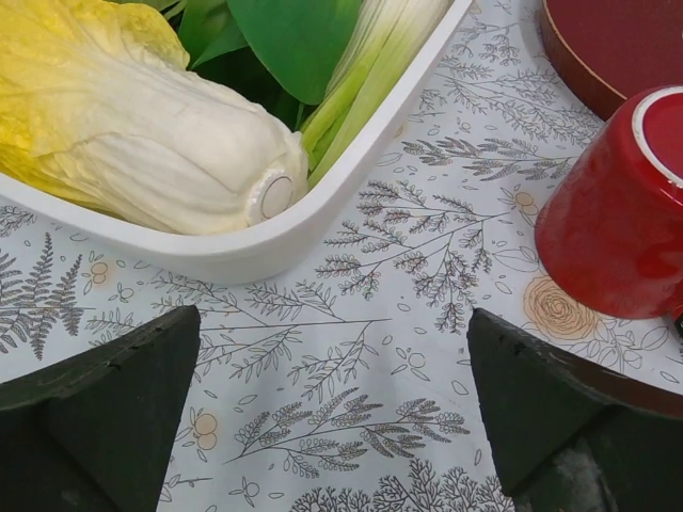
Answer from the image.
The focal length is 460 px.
Input: Find the distance between pixel (397, 447) and the camera. Report lengths in centimeters.
Output: 20.9 cm
Input: Depth reading at pixel (69, 298) in centimeters?
Output: 24.5 cm
Input: What distance is pixel (196, 174) from the camera at in centimeters?
Output: 17.5 cm
Input: distance from camera to pixel (268, 246) in centimeters?
Output: 17.6 cm
Input: Pixel (67, 238) or pixel (630, 108): which one is farther away from the camera?
Output: pixel (67, 238)
